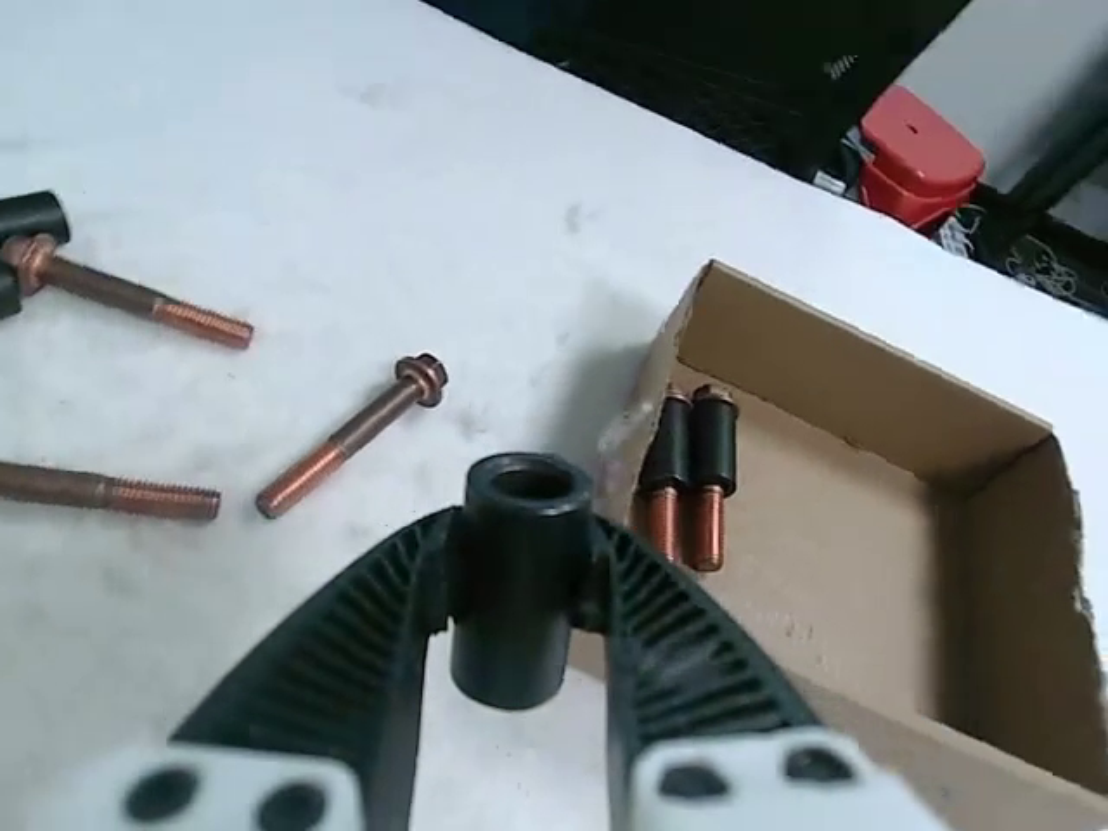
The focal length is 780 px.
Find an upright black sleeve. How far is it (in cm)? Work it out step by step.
Location: (516, 598)
Edges: (528, 452), (528, 708)
Span in pixels = 708 - 452 = 256 px
Actual span ≈ 4.1 cm
Distance from the camera = focal length · actual span / span in pixels = 780 · 4.1 / 256 = 12.5 cm
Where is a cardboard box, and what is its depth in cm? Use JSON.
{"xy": [866, 371], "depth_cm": 29.5}
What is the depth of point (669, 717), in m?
0.087
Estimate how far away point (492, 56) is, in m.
0.417
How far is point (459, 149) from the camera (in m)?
0.361
